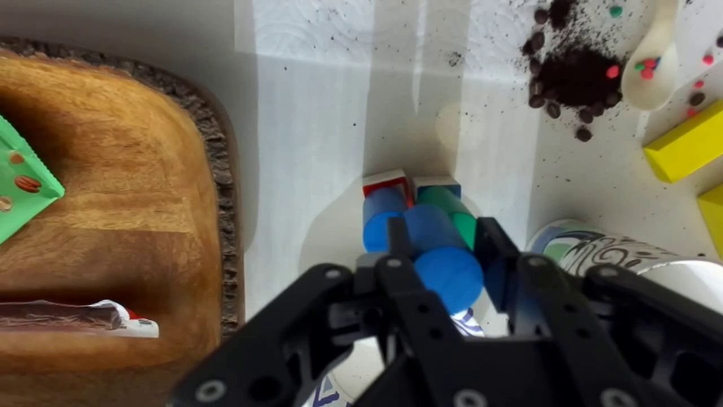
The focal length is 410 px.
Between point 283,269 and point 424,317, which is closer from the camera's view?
point 424,317

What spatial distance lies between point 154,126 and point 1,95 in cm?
9.3

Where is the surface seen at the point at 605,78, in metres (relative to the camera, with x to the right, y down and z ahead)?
(0.163, -0.085, 0.281)

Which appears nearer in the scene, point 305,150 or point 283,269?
point 305,150

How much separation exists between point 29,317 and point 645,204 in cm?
44.6

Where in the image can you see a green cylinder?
(461, 221)

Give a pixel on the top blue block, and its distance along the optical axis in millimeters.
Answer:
(449, 277), 155 millimeters

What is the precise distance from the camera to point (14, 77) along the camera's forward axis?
0.245 meters

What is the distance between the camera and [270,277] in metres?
0.319

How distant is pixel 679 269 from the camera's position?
237mm

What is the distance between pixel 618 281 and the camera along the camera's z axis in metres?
0.115

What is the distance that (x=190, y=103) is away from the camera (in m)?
0.224

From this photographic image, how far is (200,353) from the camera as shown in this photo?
0.969ft

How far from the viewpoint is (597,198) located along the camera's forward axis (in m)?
0.304

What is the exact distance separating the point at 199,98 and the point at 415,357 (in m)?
0.195

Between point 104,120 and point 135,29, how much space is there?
0.207ft

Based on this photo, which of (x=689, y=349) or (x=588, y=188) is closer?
(x=689, y=349)

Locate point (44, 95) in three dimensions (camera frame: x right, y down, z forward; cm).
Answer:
(-19.8, -6.8, 25.7)

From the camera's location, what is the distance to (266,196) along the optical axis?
30.1 centimetres
